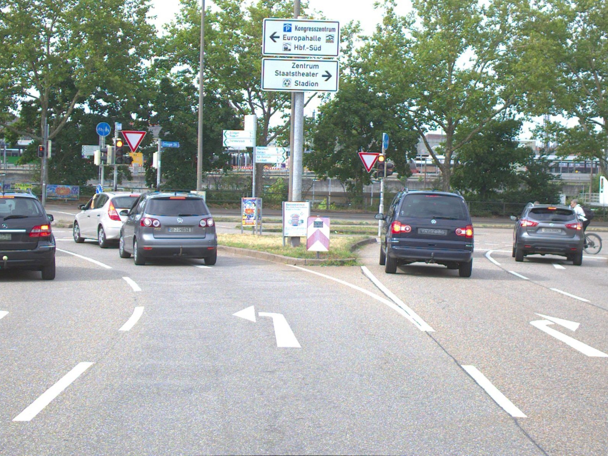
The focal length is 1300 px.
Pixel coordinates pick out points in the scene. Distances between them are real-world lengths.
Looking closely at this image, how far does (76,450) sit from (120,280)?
47.5ft

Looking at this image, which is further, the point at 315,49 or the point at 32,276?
the point at 315,49

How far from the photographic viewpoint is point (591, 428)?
8.95m

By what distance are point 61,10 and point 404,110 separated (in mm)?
19819

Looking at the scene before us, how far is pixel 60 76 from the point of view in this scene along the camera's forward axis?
205 ft

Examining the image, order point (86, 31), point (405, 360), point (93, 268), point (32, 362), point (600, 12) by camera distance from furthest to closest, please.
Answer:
point (600, 12) → point (86, 31) → point (93, 268) → point (405, 360) → point (32, 362)

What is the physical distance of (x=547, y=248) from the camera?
34.7 m

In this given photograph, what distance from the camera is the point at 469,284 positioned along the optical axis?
23583 millimetres

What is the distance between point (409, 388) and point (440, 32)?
6812 cm

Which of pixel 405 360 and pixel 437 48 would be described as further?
pixel 437 48

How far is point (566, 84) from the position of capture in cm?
7445

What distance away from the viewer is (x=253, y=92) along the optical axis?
68708 millimetres

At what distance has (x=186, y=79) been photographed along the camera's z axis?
72.0 metres

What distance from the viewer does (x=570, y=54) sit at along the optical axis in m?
78.9

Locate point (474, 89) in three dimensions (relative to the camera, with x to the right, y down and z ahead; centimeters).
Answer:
(940, -762, 7188)

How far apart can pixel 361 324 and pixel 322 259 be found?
1271 cm

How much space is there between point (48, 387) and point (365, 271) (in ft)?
53.1

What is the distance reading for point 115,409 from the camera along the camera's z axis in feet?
30.4

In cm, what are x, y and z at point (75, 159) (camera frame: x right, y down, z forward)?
(-1178, -354, 6712)

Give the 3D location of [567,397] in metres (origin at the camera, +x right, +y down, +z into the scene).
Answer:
(2.09, 1.33, 10.32)

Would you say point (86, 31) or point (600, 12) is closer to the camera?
point (86, 31)

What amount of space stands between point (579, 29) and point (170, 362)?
69.7 m

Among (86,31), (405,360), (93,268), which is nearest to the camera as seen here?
(405,360)
